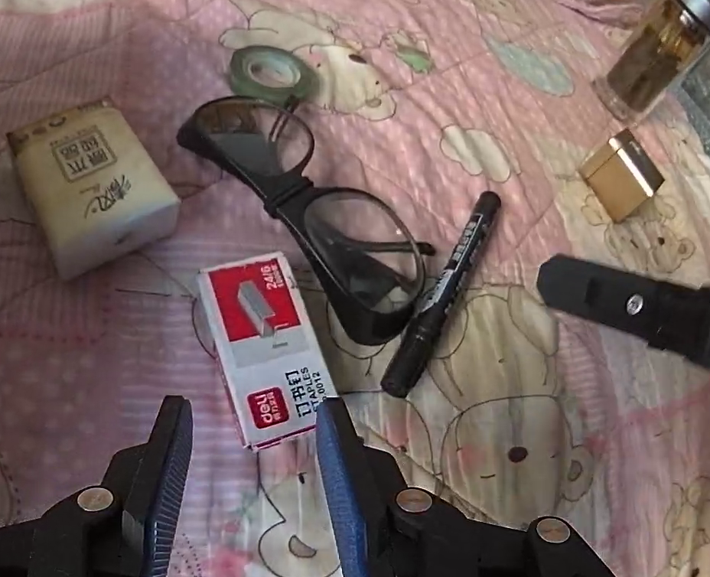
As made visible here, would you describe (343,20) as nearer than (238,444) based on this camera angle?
No

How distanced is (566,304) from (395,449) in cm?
9.0

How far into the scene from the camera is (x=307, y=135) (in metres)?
0.24

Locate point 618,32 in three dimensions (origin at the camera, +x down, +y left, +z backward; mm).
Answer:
(-379, -431, -569)

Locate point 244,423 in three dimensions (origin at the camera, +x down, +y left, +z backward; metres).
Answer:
(0.047, 0.037, -0.156)

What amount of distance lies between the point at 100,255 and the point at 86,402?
0.190ft

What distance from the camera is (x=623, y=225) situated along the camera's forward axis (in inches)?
13.07

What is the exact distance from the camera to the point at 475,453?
20.1 centimetres

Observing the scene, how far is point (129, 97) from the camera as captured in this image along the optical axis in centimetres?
21.1

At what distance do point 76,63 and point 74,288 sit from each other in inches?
5.59

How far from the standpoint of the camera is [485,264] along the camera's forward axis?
0.822 feet

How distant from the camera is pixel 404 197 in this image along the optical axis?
247 mm

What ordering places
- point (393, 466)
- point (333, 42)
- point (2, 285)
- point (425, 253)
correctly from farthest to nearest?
point (333, 42) > point (425, 253) > point (2, 285) > point (393, 466)

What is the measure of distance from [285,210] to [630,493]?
0.826 ft

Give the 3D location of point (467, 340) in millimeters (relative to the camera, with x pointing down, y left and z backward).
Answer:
(24, -55, -225)

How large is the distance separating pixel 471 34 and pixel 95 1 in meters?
0.31

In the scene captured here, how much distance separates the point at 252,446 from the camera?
156mm

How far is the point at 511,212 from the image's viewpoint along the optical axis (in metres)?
0.28

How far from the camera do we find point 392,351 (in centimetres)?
20.6

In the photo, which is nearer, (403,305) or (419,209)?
(403,305)

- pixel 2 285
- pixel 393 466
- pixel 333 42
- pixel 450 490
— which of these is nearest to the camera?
pixel 393 466

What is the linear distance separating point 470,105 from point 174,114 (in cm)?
20.4

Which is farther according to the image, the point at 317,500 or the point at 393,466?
the point at 317,500
